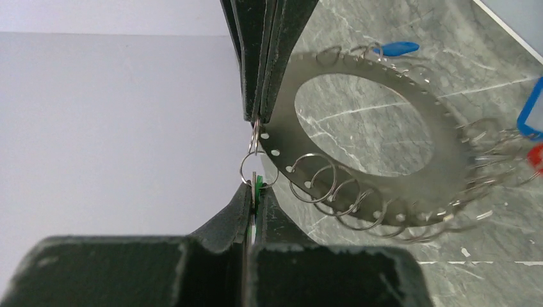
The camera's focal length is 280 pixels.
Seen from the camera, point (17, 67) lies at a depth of 61.7 centimetres.
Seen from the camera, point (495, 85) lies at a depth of 20.3 centimetres.
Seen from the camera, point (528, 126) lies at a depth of 18.8 centimetres.
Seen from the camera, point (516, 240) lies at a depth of 20.5 centimetres.
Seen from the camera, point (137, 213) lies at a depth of 58.9 centimetres.
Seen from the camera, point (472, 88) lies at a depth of 21.8 centimetres.
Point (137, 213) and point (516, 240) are 60.9 centimetres apart.
